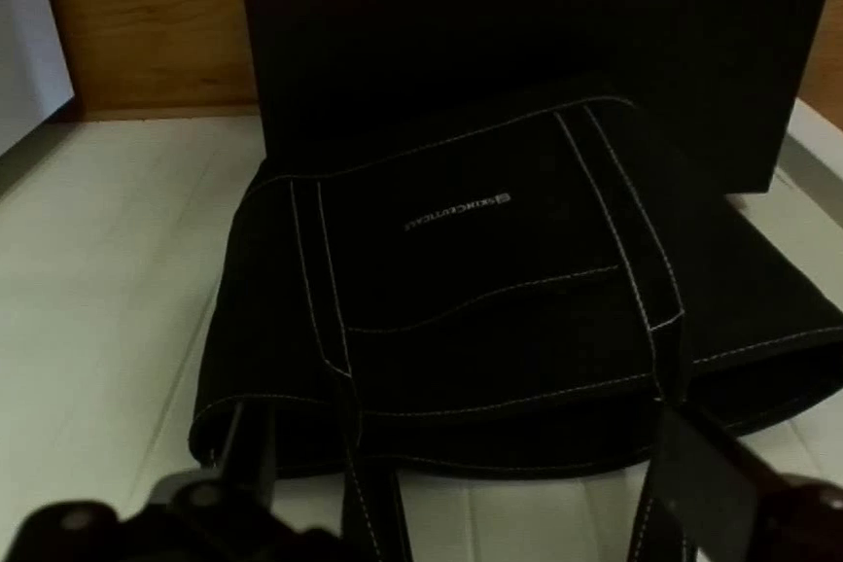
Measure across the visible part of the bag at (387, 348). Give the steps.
True size ≈ 45.9 cm
Endpoints: (189, 434), (727, 203)
Size in pixels = √((727 - 189)² + (434 - 203)²) = 585 px
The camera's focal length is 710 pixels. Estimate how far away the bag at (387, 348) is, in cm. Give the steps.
Distance from the camera = focal length · true size / size in pixels = 710 · 45.9 / 585 = 55.7 cm
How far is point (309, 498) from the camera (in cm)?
52.7
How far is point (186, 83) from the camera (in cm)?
121.6
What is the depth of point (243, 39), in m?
1.162
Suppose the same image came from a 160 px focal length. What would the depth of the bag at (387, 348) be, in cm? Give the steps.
Distance from the camera = focal length · true size / size in pixels = 160 · 45.9 / 585 = 12.6 cm
